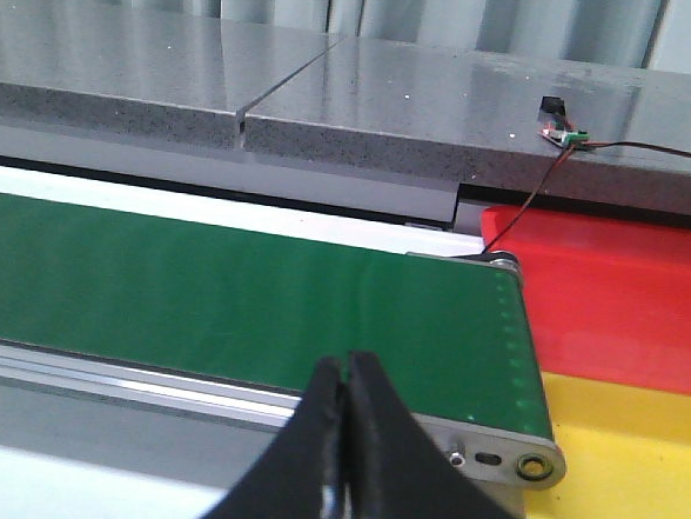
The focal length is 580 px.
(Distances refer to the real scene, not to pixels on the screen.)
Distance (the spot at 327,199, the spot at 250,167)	0.09 m
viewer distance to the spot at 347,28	1.15 m
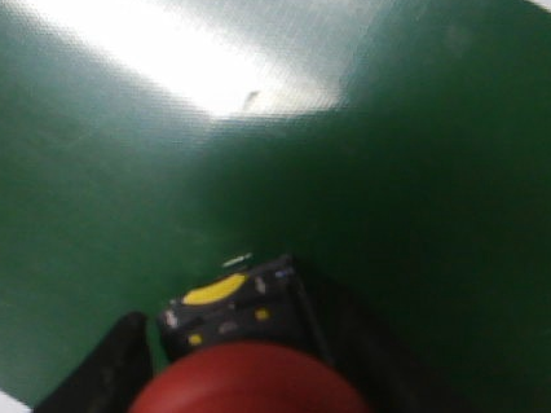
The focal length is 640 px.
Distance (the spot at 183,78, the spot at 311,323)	0.07 m
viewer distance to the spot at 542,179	0.15 m
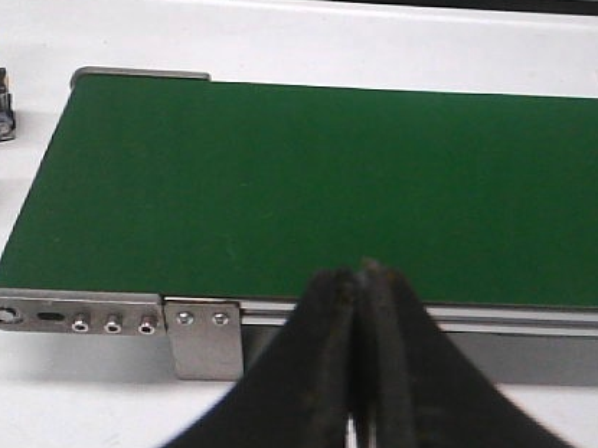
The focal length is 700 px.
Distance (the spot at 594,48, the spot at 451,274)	0.33 m
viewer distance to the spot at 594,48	0.56 m
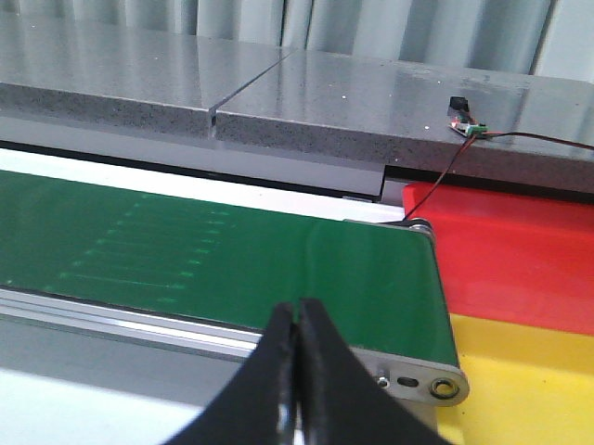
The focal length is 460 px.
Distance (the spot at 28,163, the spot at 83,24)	0.67 m
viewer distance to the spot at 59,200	0.38 m
